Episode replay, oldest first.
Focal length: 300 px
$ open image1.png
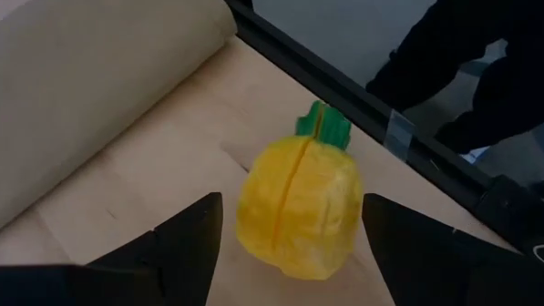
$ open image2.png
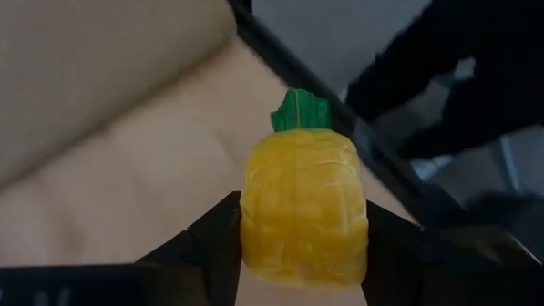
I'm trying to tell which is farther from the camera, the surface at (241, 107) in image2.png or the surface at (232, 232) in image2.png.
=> surface at (241, 107) in image2.png
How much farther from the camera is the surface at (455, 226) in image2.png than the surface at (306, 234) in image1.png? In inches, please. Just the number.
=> 1.8
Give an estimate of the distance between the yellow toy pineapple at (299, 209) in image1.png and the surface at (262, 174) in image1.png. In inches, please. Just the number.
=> 0.8
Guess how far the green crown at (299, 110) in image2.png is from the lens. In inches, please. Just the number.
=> 4.1
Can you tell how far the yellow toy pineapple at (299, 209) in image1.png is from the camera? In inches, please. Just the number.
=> 4.1
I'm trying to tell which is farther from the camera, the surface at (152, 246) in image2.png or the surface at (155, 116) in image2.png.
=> surface at (155, 116) in image2.png
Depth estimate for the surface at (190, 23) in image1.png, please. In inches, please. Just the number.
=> 6.7
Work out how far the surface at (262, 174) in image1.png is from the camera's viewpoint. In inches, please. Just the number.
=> 4.5
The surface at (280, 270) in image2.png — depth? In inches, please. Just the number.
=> 3.3
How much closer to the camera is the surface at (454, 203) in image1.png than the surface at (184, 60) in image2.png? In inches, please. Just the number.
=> 2.0
